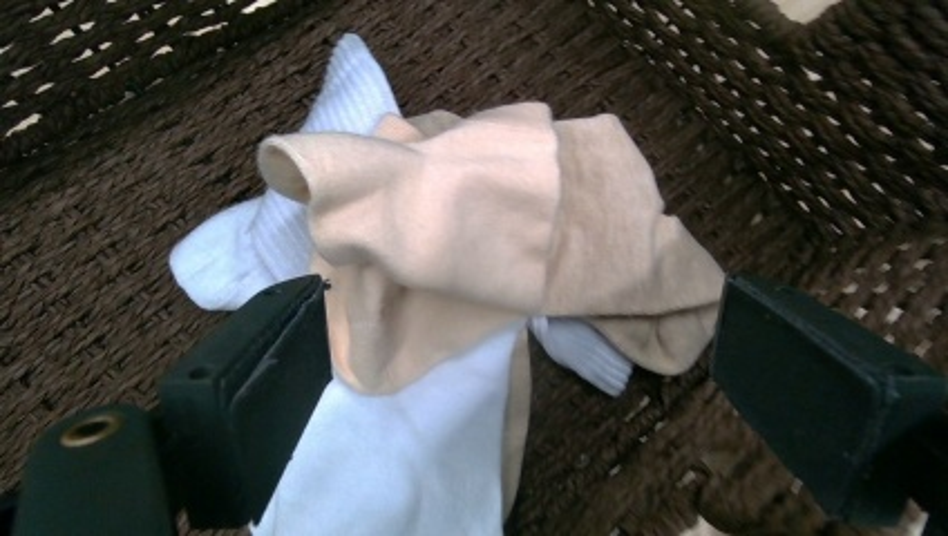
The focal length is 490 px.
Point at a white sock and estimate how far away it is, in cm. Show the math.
Pixel: (577, 347)
Edges: (569, 367), (593, 329)
Size in pixels = √((593 − 569)² + (367 − 329)²) = 45 px
True size ≈ 1.8 cm
Distance = focal length × true size ÷ size in pixels = 490 × 1.8 ÷ 45 = 19.6 cm
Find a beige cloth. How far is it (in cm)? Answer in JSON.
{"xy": [488, 222], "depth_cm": 15.3}
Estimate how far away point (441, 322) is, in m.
0.178
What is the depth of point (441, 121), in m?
0.191
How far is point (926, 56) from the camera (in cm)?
15.2
